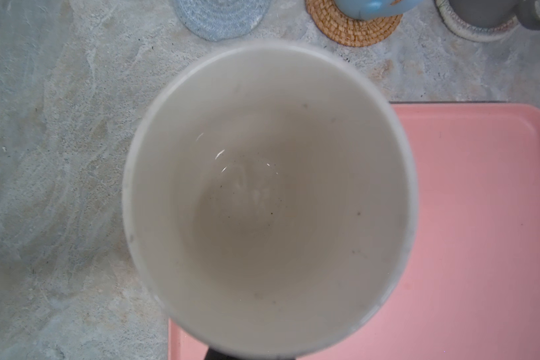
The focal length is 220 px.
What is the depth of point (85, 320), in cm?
20.9
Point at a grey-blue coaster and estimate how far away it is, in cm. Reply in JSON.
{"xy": [221, 10], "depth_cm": 23.3}
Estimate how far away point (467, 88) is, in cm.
23.9
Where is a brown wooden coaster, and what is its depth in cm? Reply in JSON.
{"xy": [347, 31], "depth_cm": 23.7}
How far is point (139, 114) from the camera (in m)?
0.228
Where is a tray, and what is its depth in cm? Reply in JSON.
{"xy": [473, 317], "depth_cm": 21.5}
